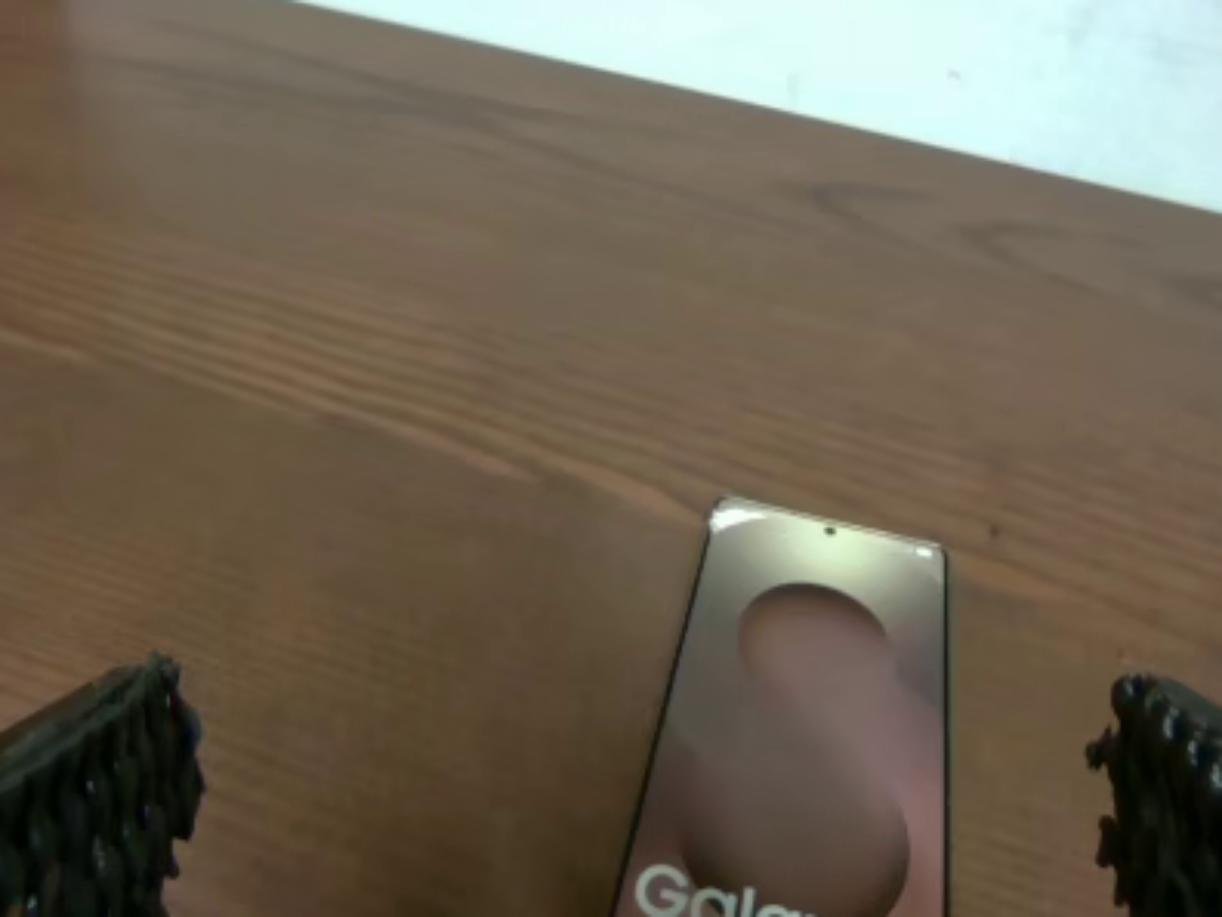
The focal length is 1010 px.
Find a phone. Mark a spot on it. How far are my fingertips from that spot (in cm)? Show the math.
Where the fingertips would meet: at (660, 729), depth ~ 9.5 cm
Phone: at (791, 835), depth ~ 24.8 cm
Forward = object depth - fingertip depth = 24.8 - 9.5 = 15.3 cm
Right of the fingertips ~ 3.1 cm
Down from the fingertips ~ 8.0 cm
Distance = sqrt(forward**2 + right**2 + down**2) = sqrt(15.3**2 + 3.1**2 + 8.0**2) = 17.5 cm
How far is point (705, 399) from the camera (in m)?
0.384
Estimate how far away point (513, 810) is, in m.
0.246
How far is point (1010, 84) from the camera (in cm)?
57.3
